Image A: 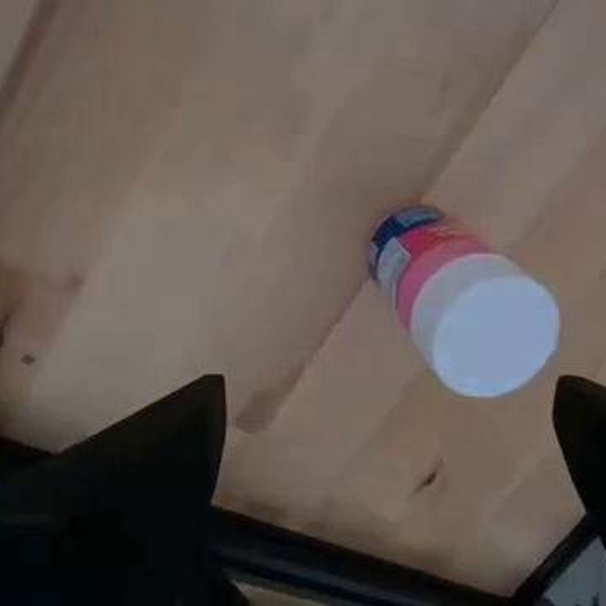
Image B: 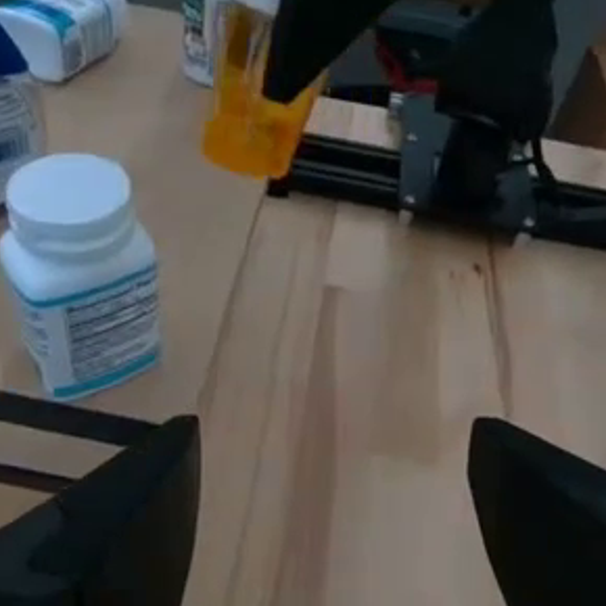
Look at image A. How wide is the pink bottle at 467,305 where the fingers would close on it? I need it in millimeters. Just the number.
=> 36
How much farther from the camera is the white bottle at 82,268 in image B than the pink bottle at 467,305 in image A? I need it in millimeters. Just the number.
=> 72
